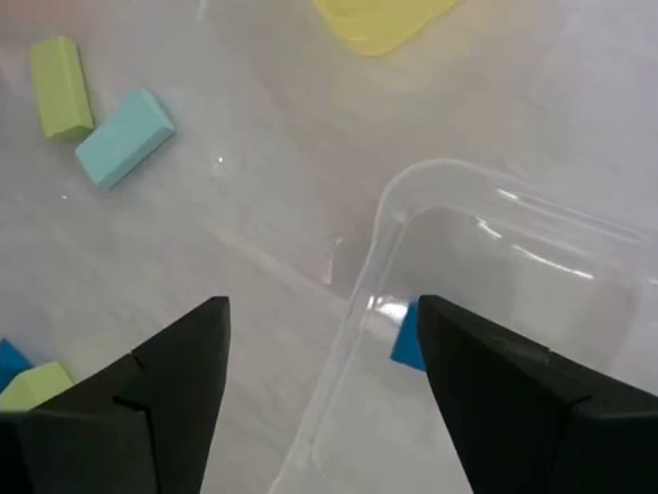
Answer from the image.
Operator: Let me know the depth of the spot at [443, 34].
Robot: 24.2 centimetres
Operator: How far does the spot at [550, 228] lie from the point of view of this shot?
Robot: 23.6 centimetres
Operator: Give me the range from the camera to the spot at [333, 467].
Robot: 26.2 centimetres
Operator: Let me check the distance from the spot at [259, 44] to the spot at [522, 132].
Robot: 15.5 centimetres
